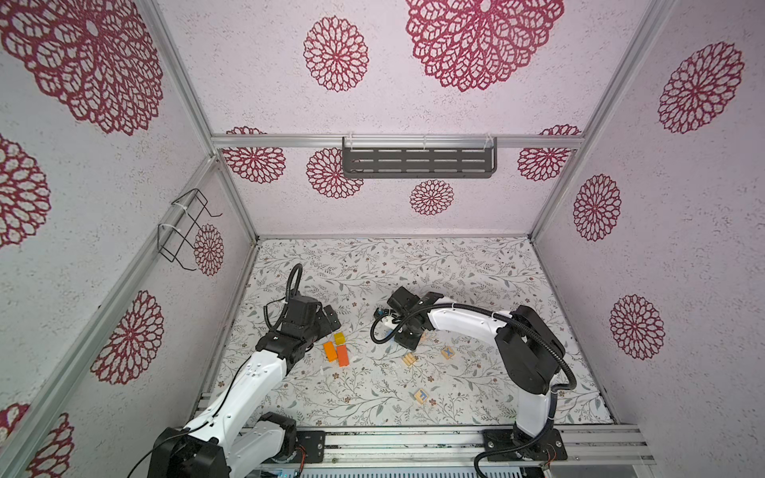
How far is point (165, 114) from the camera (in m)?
0.772
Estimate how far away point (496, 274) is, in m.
1.122
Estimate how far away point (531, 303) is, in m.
1.035
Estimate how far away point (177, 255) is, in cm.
74.6
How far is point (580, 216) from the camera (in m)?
1.014
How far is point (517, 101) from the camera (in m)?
0.875
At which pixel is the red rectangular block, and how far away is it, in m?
(341, 350), 0.921 m
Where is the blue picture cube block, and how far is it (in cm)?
(421, 395), 82.4 cm
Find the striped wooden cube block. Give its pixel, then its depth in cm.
(408, 359), 89.3 cm
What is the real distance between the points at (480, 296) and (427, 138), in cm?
56.4
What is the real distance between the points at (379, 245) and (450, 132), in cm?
49.3
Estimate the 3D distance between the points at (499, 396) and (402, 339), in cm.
32.1
